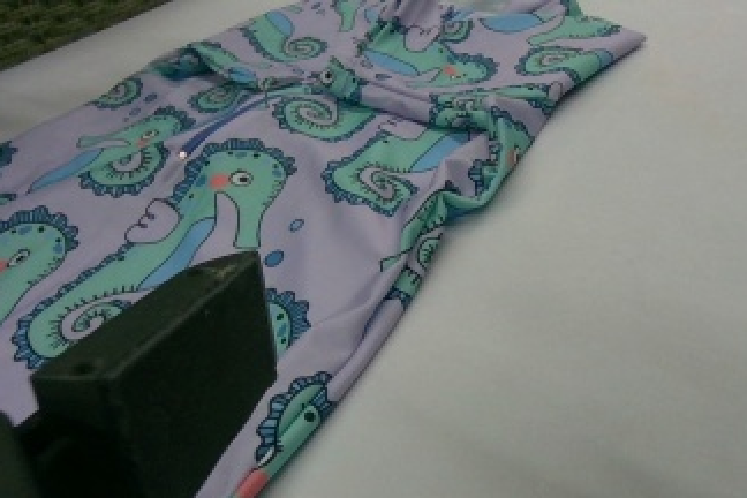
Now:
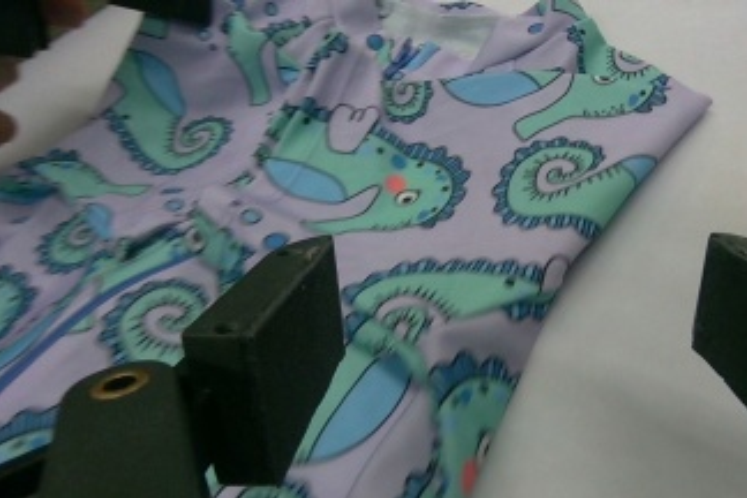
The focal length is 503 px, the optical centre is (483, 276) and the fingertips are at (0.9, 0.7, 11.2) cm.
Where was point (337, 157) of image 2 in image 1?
[411, 54]
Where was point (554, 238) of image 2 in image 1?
[554, 75]
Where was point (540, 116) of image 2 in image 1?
[543, 35]
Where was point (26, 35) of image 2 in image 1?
out of view
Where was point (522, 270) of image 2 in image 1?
[536, 86]
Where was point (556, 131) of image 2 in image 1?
[553, 42]
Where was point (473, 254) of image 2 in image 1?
[506, 84]
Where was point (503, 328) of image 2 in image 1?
[528, 107]
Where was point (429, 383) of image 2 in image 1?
[490, 120]
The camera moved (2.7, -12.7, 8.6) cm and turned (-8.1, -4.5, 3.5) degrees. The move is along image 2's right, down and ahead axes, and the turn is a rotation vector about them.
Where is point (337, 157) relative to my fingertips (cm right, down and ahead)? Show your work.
In image 1: (411, 54)
Lens distortion: small
Without the rotation = (411, 54) rotated by (8.1, 4.5, -3.5) degrees = (431, -30)
Parallax in y = -30 - 157 = -187 px
Pixels from centre = -30 - 276 = -306 px
Depth = (focal length · move down - pixels from centre · move ahead) / parallax = (503 · (-12.7) - (-306) · 8.6) / (-187) = (-6388.1 - (-2631.6)) / (-187) = -3756.5 / (-187) = 20.1 cm
Right of the camera = (x - centre x) · depth / focal length = (337 - 483) · 20.1 / 503 = -5.8 cm
Down from the camera = (y - centre y) · depth / focal length = (157 - 276) · 20.1 / 503 = -4.8 cm
From the fingertips = (right, down, depth) - fingertips = (-5.8, -4.8, 20.1) - (0.9, 0.7, 11.2) = (-6.7, -5.5, 8.9) cm
Between the fingers? no
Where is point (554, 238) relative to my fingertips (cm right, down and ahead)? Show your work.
In image 1: (554, 75)
Lens distortion: small
Without the rotation = (554, 75) rotated by (8.1, 4.5, -3.5) degrees = (586, -22)
Parallax in y = -22 - 238 = -260 px
Pixels from centre = -22 - 276 = -298 px
Depth = (focal length · move down - pixels from centre · move ahead) / parallax = (503 · (-12.7) - (-298) · 8.6) / (-260) = (-6388.1 - (-2562.8)) / (-260) = -3825.3 / (-260) = 14.7 cm
Right of the camera = (x - centre x) · depth / focal length = (554 - 483) · 14.7 / 503 = 2.1 cm
Down from the camera = (y - centre y) · depth / focal length = (238 - 276) · 14.7 / 503 = -1.1 cm
From the fingertips = (right, down, depth) - fingertips = (2.1, -1.1, 14.7) - (0.9, 0.7, 11.2) = (1.2, -1.8, 3.5) cm
Between the fingers? no
